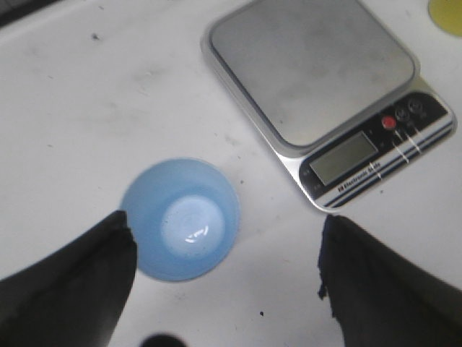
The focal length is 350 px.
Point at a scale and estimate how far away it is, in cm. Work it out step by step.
Position in the image: (334, 93)
Opposite edges: (260, 131), (391, 35)
Apparent span = sqrt((391 - 260)^2 + (131 - 35)^2) = 162 px
Physical span: about 14.3 cm
Depth = focal length * physical span / apparent span = 350 * 14.3 / 162 = 30.9 cm
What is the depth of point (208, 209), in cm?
29.8
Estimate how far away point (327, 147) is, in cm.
29.0
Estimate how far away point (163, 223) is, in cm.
29.5
